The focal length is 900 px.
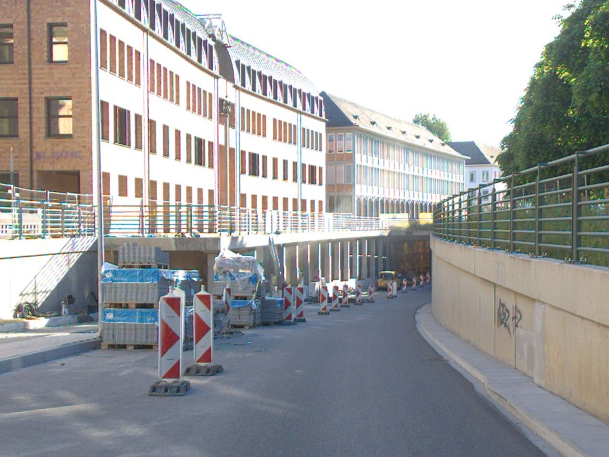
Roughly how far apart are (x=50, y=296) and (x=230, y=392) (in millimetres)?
22190

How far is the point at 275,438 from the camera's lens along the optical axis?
8.24 metres

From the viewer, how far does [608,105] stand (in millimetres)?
36062

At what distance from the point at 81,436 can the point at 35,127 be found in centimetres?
4364

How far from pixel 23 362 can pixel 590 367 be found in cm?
931

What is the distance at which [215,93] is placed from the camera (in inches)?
2992

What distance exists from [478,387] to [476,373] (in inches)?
72.1

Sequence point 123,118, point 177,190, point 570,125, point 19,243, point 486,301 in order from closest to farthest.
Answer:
point 486,301
point 19,243
point 570,125
point 123,118
point 177,190

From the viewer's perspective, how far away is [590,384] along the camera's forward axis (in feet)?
29.9

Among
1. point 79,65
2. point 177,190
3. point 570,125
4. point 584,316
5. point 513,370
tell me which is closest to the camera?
point 584,316

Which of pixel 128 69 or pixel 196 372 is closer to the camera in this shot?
pixel 196 372

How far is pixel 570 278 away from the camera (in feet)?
32.4

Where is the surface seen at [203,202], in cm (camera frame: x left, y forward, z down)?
(803, 7272, -193)

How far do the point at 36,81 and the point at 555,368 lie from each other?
43647mm

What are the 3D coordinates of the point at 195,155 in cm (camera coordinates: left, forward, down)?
(843, 7074, -537)

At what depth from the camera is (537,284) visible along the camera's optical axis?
11632 mm

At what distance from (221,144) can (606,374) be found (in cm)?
6991

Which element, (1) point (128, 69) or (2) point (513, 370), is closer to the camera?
(2) point (513, 370)

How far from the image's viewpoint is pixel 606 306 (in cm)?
856

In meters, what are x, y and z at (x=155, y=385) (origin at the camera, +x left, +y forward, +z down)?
(2.02, 12.22, 2.03)

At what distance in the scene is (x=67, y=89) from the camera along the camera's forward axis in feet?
162

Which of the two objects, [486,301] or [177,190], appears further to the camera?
[177,190]

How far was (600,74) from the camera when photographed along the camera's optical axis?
96.8ft
